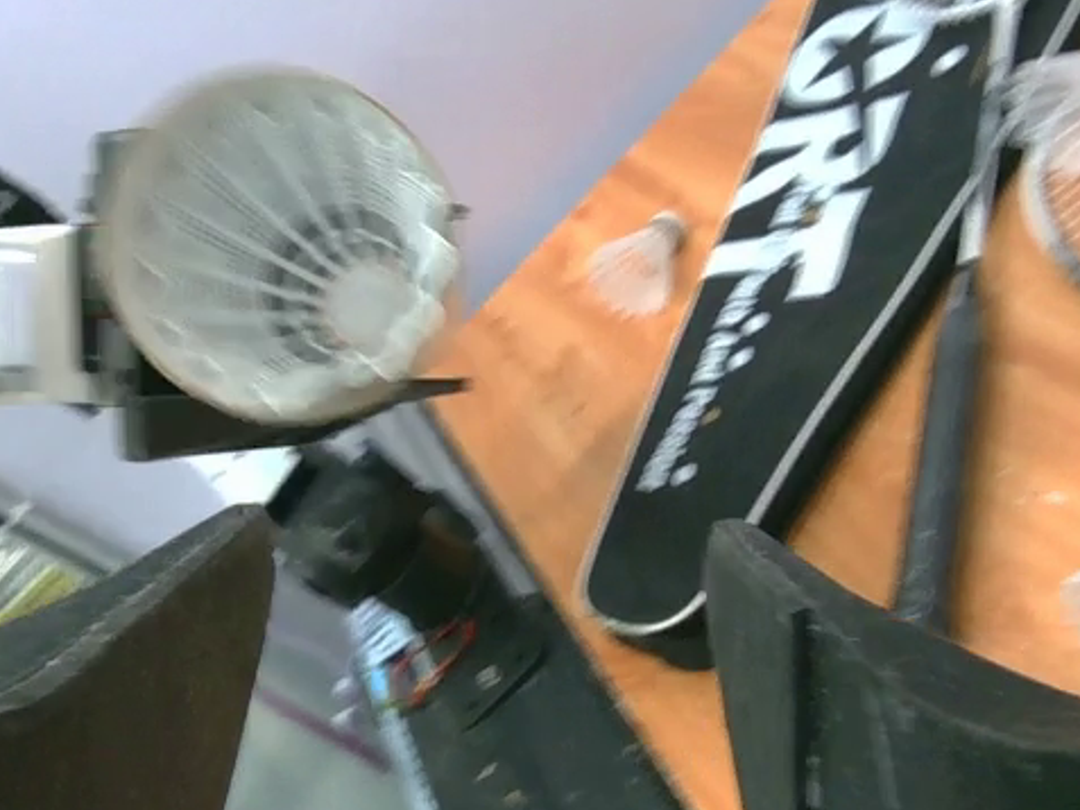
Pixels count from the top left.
If the two objects switched spots, which would shift left in the camera's view, the racket handle or the lattice-skirted shuttlecock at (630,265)?
the racket handle
Turn the image a quarter turn anticlockwise: which of the lattice-skirted shuttlecock or the racket handle is then nearer the left-hand edge?
the lattice-skirted shuttlecock
In a mirrored copy of this image, which would be further right, the racket handle or the lattice-skirted shuttlecock?
the lattice-skirted shuttlecock
